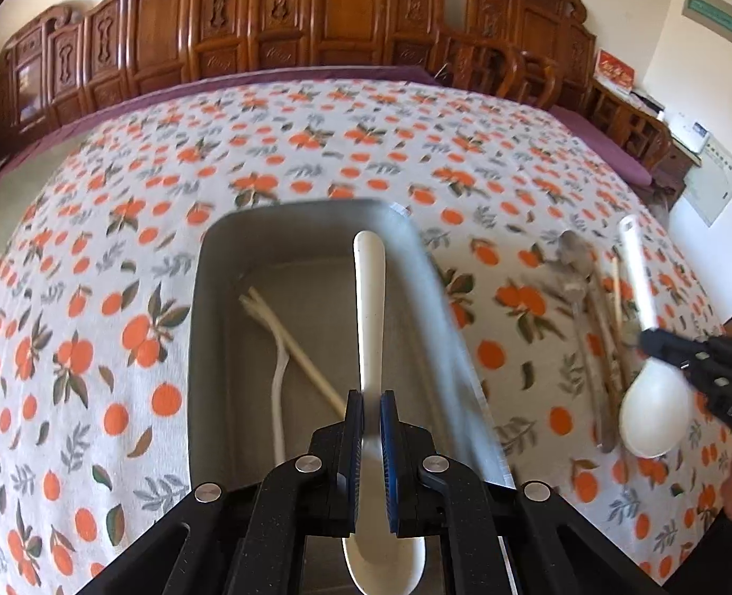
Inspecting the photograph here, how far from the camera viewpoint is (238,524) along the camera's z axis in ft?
0.199

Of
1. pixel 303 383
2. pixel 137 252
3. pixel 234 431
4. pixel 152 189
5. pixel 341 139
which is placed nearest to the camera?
pixel 234 431

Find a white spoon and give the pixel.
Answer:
(369,299)

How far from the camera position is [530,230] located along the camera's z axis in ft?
0.942

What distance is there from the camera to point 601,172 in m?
0.441

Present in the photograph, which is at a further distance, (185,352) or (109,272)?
(109,272)

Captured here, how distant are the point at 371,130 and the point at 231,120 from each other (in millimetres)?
198

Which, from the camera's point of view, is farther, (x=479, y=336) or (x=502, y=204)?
(x=502, y=204)

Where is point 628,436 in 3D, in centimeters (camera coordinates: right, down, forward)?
(17.6, 8.9, 14.9)

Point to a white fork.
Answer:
(279,383)

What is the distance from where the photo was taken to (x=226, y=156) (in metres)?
0.317

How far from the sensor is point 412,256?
189 millimetres

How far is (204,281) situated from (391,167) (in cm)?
23.7

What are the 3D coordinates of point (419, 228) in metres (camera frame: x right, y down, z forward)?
(0.044, -0.058, 0.267)

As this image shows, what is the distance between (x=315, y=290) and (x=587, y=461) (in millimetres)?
218

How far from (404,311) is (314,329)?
5.9 centimetres

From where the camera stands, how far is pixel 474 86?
2.532ft

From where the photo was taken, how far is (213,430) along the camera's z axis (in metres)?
0.128

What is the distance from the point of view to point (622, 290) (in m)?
0.259
